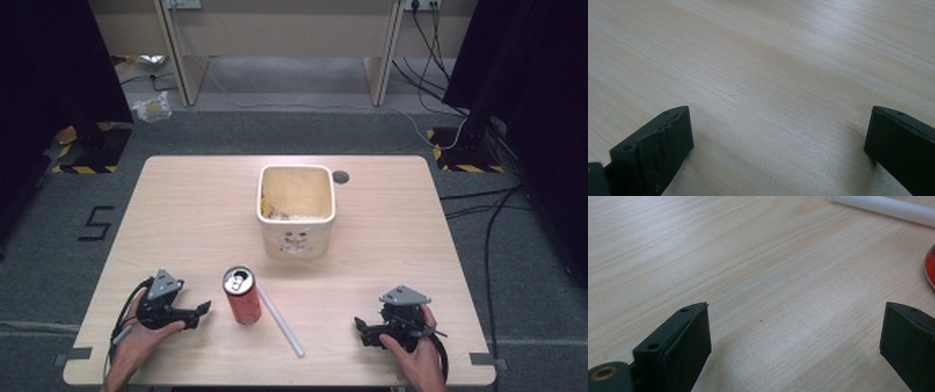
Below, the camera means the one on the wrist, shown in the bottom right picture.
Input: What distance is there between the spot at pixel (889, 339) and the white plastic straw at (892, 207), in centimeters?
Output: 12 cm.
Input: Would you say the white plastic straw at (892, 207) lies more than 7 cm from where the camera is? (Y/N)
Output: Y.
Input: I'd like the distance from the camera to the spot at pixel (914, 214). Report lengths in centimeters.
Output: 15 cm.
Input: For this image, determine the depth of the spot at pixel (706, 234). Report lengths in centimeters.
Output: 16 cm.
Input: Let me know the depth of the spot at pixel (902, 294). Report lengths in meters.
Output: 0.12 m.
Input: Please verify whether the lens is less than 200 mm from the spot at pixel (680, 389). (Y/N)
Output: Y.
